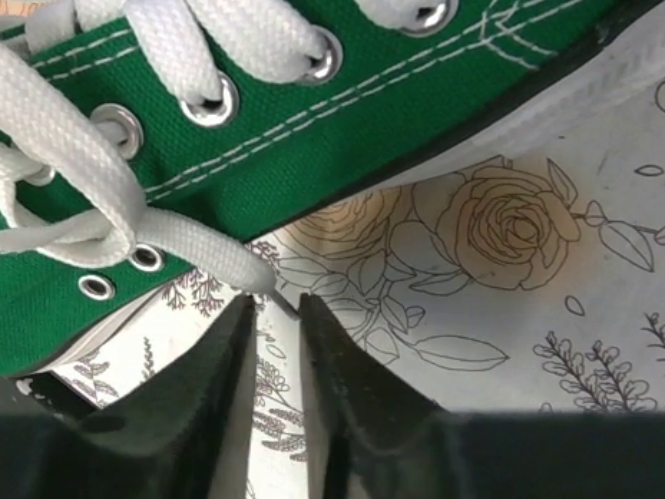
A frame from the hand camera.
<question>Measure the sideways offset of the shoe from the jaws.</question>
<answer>The horizontal offset in the image from the tool tip to the shoe is 0.4cm to the right.</answer>
